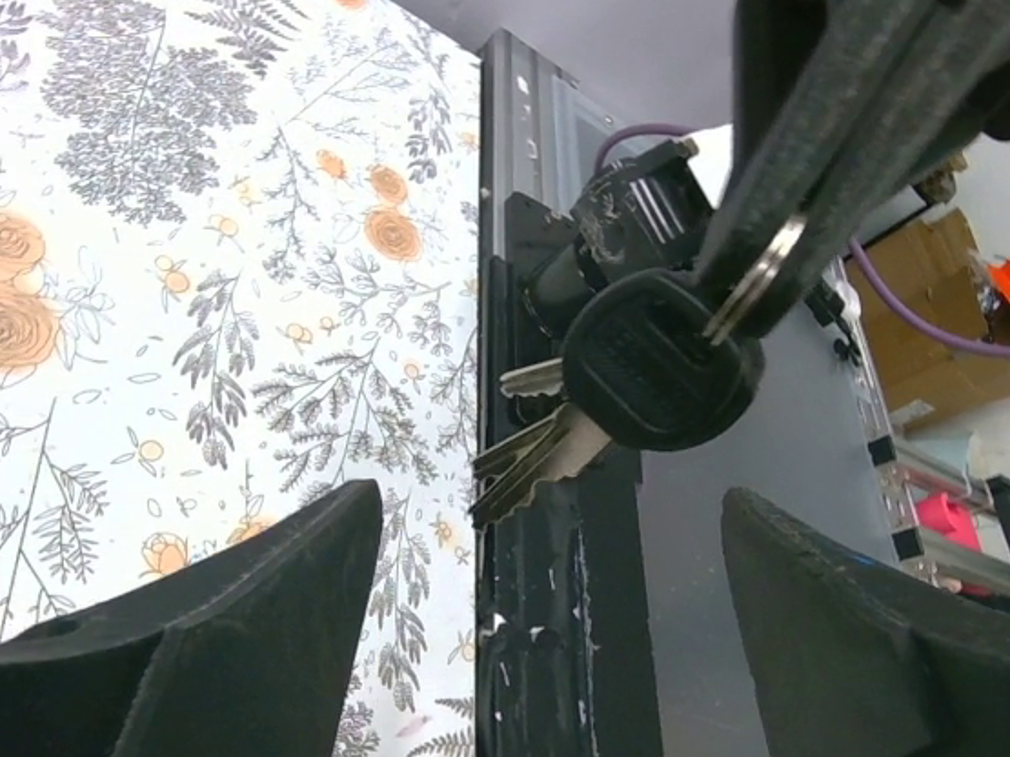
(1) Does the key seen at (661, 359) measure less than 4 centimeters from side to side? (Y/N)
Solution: Y.
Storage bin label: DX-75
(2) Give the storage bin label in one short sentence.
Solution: The storage bin label is DX-75.
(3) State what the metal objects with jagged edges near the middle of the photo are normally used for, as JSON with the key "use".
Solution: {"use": "opening and closing locks"}
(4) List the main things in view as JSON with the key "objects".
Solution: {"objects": ["keys", "floral-patterned surface", "purple cable", "cardboard box", "black gripper fingers", "metal frame"]}
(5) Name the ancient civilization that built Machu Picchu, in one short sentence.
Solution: The Inca built Machu Picchu.
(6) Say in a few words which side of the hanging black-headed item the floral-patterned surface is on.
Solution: To its left
